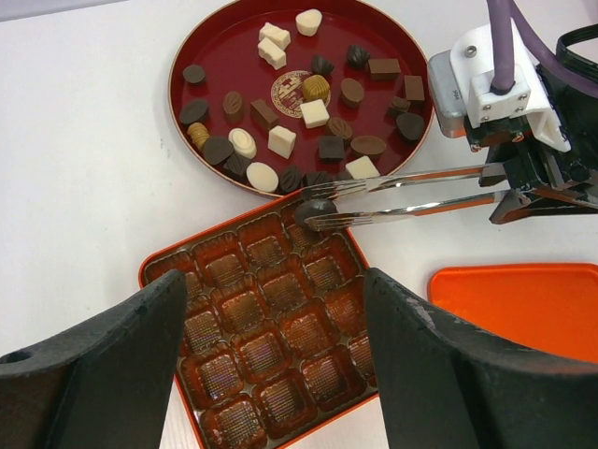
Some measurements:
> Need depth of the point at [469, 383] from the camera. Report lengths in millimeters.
68mm
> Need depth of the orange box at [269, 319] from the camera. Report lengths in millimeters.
341mm
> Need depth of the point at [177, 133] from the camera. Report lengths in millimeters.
452mm
